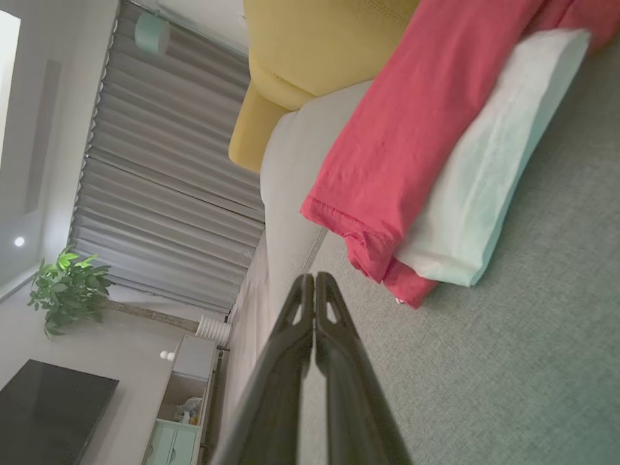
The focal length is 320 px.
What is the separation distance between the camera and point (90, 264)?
10.433ft

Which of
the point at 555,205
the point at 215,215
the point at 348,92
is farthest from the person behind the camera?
the point at 215,215

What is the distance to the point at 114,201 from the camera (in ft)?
11.696

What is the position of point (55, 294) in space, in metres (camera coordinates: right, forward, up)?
(-2.322, 2.816, -0.559)

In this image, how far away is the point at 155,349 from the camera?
3153mm

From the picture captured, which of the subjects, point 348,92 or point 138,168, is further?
point 138,168

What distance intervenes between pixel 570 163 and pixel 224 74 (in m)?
3.722

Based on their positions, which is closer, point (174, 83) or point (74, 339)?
point (74, 339)

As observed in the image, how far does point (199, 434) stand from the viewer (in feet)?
7.055

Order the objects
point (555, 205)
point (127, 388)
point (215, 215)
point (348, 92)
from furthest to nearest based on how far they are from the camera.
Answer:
point (215, 215) > point (127, 388) > point (348, 92) > point (555, 205)

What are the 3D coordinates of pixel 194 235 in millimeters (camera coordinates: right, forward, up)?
(-1380, 3796, -38)

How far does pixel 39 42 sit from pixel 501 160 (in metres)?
3.697

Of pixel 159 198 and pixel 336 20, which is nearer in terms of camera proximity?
pixel 336 20

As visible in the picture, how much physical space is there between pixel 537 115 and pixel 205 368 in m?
3.081

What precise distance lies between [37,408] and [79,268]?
4.524ft

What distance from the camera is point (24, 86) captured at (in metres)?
2.622

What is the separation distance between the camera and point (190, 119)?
343.4 centimetres

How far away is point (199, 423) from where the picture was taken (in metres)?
2.293

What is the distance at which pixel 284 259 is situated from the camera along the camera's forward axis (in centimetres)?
70.5

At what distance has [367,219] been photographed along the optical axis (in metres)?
0.212

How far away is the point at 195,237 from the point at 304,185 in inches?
132.20

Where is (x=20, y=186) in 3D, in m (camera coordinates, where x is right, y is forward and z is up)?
(-2.743, 2.977, 0.441)

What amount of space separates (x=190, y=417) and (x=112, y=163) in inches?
106.50
